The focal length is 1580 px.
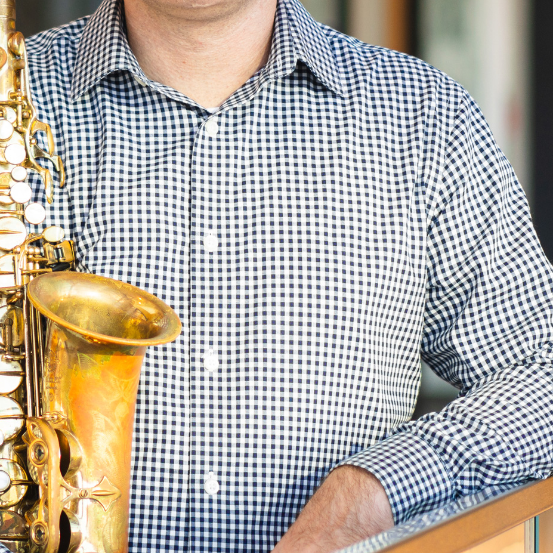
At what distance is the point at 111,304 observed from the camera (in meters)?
1.62

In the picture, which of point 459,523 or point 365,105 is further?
point 365,105

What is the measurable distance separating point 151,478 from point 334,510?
21 cm

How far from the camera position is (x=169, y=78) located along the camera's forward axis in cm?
172

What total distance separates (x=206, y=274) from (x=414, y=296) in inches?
9.0

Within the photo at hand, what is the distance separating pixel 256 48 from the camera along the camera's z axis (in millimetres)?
1738

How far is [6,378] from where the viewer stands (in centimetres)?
163

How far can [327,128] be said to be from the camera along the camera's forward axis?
1723 mm

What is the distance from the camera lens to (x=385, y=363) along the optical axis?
5.60 feet

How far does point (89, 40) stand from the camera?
5.70 ft

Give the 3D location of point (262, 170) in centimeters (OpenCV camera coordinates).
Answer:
(-2, -11, 170)

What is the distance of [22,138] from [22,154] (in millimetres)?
19

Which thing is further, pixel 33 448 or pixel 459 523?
pixel 33 448

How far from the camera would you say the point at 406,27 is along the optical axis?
23.2 ft

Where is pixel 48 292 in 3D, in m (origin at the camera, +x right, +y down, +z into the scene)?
(-0.23, 0.02, 1.62)

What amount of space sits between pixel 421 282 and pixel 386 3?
210 inches

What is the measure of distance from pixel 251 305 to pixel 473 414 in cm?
26

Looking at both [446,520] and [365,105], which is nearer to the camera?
[446,520]

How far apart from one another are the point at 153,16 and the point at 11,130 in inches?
7.9

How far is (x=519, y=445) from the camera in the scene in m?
1.57

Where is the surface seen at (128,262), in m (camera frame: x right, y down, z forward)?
(-0.16, -0.01, 1.67)
